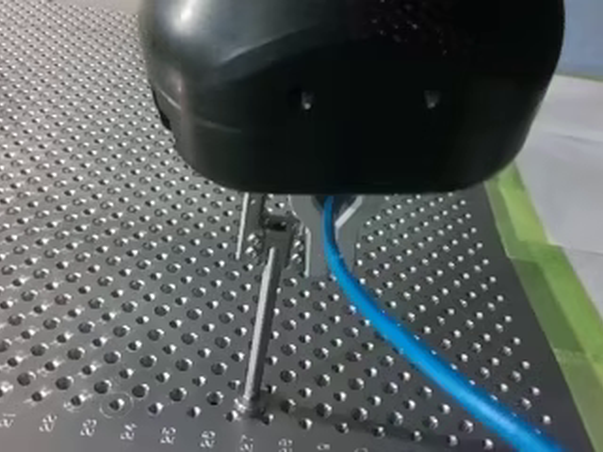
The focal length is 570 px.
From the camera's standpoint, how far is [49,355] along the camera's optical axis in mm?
314

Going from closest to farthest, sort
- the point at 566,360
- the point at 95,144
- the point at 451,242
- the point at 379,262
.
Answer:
1. the point at 566,360
2. the point at 379,262
3. the point at 451,242
4. the point at 95,144

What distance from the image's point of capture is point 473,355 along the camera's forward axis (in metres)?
0.366

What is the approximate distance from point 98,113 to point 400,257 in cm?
31.3

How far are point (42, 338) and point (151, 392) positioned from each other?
0.074 metres

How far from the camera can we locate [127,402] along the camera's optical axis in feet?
0.978

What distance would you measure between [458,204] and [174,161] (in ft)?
0.825

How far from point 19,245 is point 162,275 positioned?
0.323 feet

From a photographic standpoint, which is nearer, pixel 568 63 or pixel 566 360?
pixel 566 360

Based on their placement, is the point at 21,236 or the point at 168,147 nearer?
the point at 21,236

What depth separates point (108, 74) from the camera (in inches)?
23.80

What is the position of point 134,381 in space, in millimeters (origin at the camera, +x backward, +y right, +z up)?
(-309, -91, -85)

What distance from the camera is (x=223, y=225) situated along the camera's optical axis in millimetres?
431

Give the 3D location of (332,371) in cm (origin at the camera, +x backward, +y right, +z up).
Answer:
(-33.7, 1.8, -8.6)

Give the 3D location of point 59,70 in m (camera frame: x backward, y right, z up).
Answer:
(-0.595, -0.252, 0.161)

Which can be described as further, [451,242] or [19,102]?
[19,102]

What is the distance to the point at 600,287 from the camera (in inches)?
17.56

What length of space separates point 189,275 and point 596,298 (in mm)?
300

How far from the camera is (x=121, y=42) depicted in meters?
0.677

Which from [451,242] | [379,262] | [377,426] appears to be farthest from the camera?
[451,242]

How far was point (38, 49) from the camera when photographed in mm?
626

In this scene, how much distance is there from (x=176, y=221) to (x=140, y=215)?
27 mm

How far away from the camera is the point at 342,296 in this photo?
38.9 cm
